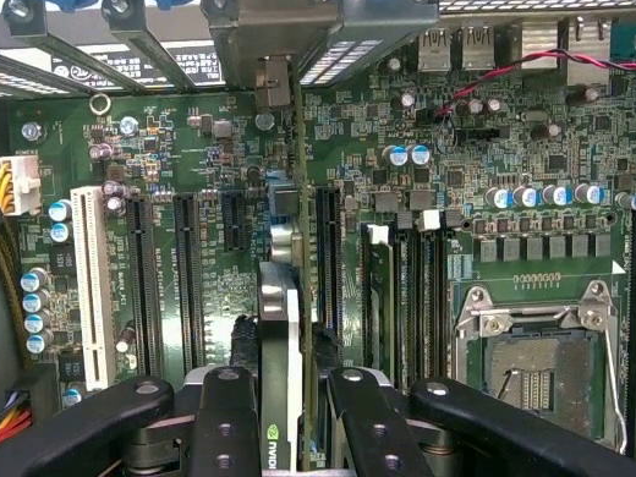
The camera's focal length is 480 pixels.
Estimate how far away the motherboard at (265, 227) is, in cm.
21.4
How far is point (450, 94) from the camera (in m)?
0.207
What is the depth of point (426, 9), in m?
0.099
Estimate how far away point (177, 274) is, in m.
0.213
